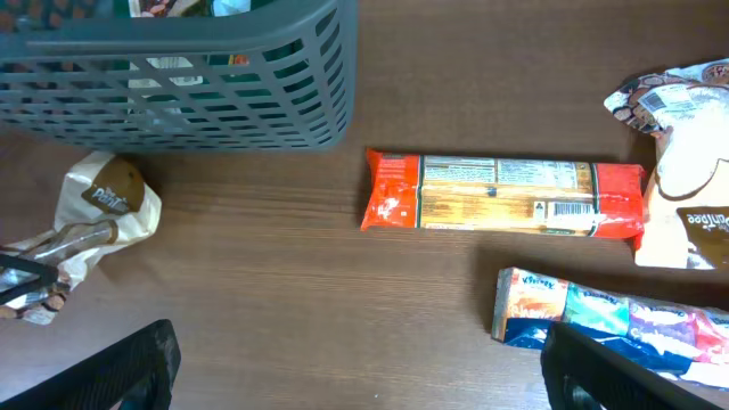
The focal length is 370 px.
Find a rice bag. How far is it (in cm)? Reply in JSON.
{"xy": [436, 193], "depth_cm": 39.8}
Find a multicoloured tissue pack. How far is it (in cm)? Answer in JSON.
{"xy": [669, 335], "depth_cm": 32.0}
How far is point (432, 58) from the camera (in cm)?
47.1
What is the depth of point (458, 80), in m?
0.46
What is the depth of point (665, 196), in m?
0.39
